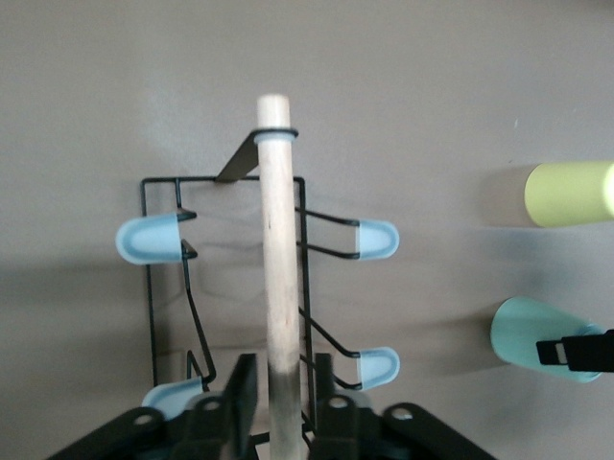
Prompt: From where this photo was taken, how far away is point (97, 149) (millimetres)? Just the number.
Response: 282

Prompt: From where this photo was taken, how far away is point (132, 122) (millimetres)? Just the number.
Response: 289

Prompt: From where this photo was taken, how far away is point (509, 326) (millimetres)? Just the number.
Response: 387

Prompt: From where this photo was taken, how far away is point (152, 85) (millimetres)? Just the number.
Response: 292

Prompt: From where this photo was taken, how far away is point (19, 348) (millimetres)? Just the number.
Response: 270

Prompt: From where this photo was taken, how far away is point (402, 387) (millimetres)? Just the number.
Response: 373

